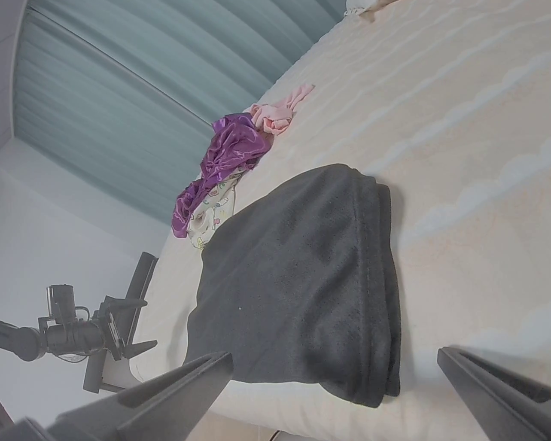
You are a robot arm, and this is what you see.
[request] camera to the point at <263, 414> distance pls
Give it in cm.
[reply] 15.7 cm.
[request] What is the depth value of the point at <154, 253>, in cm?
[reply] 266.2 cm.
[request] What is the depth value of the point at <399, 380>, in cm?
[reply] 8.1 cm.
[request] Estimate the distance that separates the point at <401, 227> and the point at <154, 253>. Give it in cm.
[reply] 301.6 cm.
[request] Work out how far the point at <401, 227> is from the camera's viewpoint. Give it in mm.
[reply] 125 mm.
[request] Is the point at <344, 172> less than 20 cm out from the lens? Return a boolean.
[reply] True
